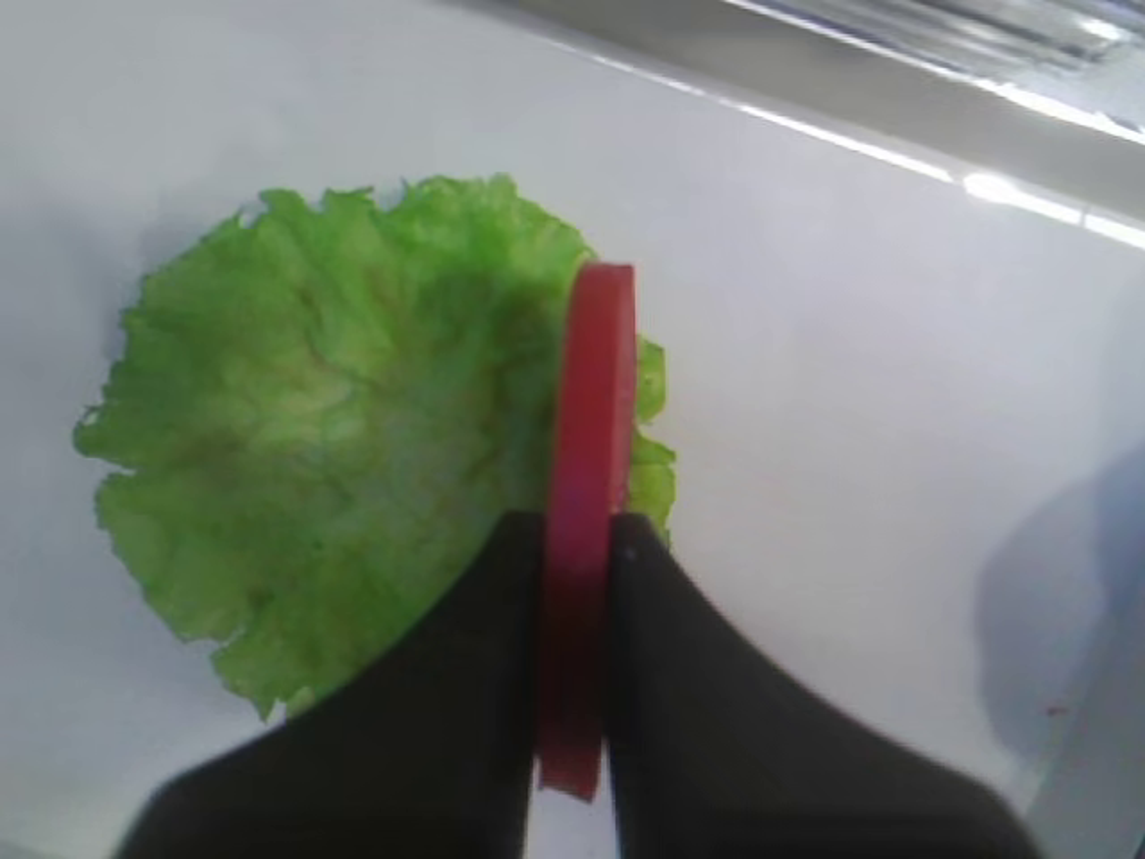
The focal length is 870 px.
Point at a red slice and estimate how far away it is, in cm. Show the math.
Location: (598, 380)
Endpoints: (560, 787), (609, 265)
Apparent span = √((609 − 560)² + (787 − 265)²) = 524 px
Real span ≈ 6.9 cm
Depth = focal length × real span ÷ apparent span = 870 × 6.9 ÷ 524 = 11.5 cm
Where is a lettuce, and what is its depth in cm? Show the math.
Location: (324, 419)
Endpoints: (137, 578), (544, 212)
Apparent span = √((544 − 137)² + (578 − 212)²) = 547 px
Real span ≈ 11.9 cm
Depth = focal length × real span ÷ apparent span = 870 × 11.9 ÷ 547 = 18.9 cm
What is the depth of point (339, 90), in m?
0.188
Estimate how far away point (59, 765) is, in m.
0.215
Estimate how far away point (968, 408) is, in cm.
19.9
